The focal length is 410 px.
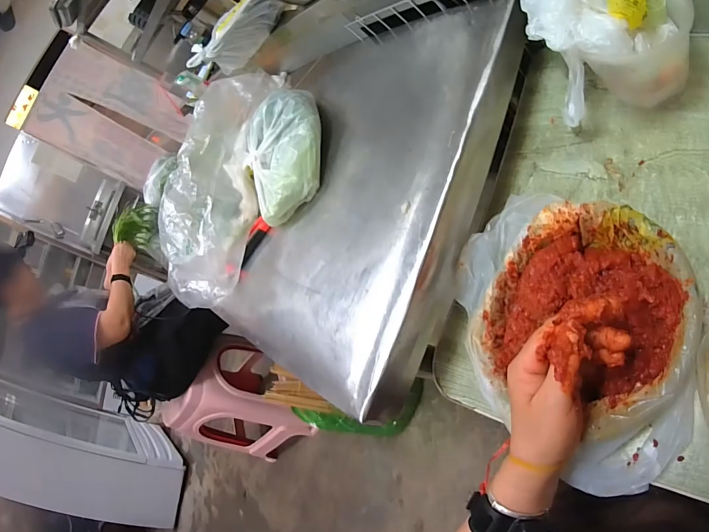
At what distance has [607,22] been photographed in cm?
30.0

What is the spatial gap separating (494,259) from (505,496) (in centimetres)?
25.6

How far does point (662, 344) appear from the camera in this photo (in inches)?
10.67

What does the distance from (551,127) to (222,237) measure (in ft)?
1.89

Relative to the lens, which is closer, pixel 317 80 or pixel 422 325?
pixel 422 325

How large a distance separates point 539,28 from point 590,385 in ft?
1.21

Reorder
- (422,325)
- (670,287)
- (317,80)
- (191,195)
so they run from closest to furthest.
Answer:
1. (670,287)
2. (422,325)
3. (191,195)
4. (317,80)

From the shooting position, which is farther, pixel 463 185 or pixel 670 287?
pixel 463 185

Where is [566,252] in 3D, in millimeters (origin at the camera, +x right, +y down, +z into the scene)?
(200, -13, 353)

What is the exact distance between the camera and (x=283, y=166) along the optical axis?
61.2 centimetres

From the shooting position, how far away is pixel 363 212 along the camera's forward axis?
0.51 metres

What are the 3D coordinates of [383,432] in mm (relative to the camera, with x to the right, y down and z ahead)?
(82, 495, 1148)

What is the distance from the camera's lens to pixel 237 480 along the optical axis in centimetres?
167.8

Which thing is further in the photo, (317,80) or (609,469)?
(317,80)

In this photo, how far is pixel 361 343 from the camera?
0.43m

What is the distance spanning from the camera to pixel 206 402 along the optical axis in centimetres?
120.8

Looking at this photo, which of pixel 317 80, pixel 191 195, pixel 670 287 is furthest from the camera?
pixel 317 80

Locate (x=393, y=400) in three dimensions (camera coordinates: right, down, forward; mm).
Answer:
(40, 142, 415)

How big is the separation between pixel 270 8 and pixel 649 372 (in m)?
0.91

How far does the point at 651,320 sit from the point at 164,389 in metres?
1.23

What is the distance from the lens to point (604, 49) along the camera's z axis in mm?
314

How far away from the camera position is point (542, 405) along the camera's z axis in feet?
0.83

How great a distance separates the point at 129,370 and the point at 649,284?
127.8 cm
